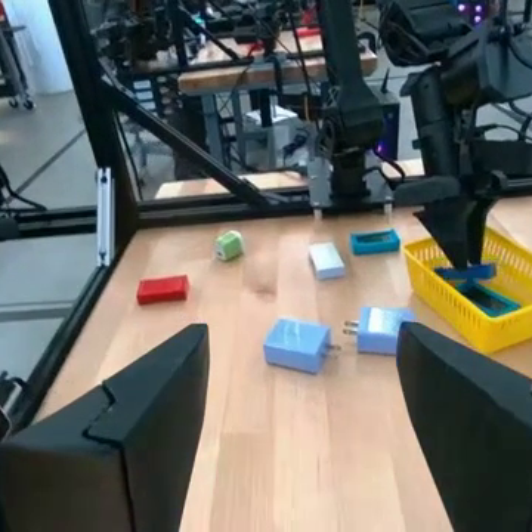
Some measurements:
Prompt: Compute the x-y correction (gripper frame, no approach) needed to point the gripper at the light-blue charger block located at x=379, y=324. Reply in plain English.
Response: Aligning the claw with the light-blue charger block located at x=379, y=324 in the gripper's own frame takes 0.102 metres right and 0.167 metres down.

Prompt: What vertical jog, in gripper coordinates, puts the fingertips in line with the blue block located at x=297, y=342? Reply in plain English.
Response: The TCP, moving up or down in the gripper's own frame to center on the blue block located at x=297, y=342, needs to go 0.182 metres down.

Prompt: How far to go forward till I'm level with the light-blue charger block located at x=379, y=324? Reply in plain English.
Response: Around 0.329 metres to go.

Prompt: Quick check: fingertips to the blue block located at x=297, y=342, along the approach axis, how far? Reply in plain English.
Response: Estimated 0.320 metres.

